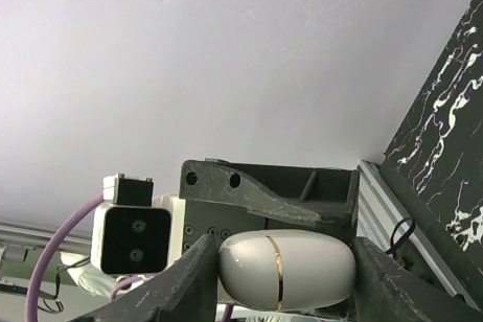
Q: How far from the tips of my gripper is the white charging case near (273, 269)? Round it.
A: About 3 centimeters
